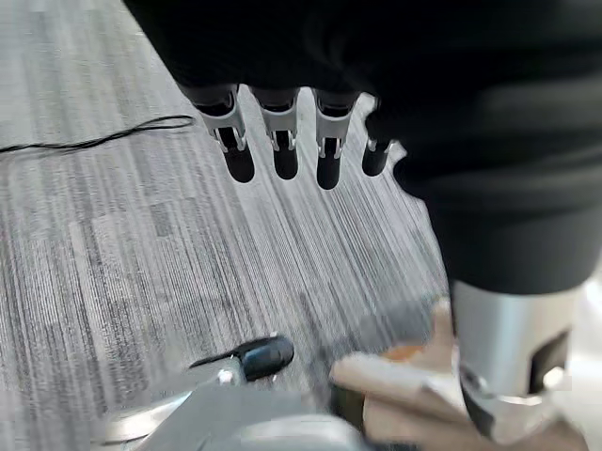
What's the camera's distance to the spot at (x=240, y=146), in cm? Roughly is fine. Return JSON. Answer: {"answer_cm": 15}
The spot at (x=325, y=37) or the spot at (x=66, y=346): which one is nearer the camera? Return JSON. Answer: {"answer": "spot at (x=325, y=37)"}
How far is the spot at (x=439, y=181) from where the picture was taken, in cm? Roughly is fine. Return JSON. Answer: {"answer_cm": 6}
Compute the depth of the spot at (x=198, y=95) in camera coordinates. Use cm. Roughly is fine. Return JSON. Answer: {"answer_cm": 11}
